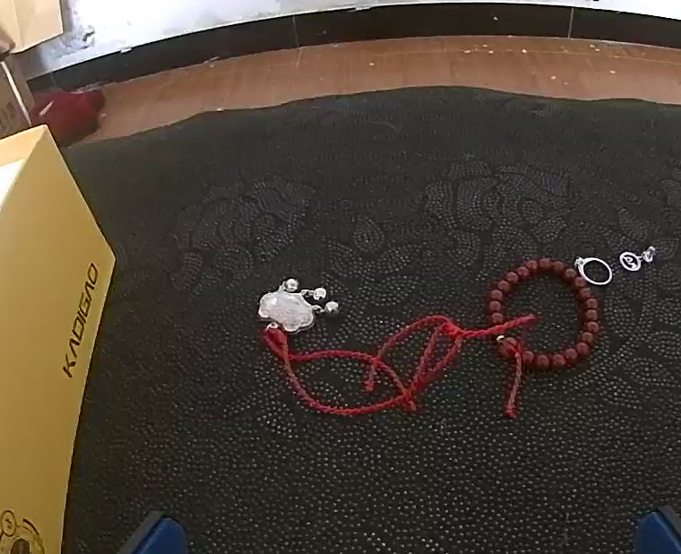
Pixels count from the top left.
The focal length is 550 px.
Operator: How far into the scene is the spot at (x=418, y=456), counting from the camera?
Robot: Depth: 9.1 in.
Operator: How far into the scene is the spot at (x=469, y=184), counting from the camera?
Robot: Depth: 13.6 in.
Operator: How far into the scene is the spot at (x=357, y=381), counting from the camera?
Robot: Depth: 10.2 in.
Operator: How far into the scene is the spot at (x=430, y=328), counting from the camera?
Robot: Depth: 10.8 in.
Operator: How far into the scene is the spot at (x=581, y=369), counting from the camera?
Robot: Depth: 9.8 in.
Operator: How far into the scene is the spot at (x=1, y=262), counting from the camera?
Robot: Depth: 8.3 in.
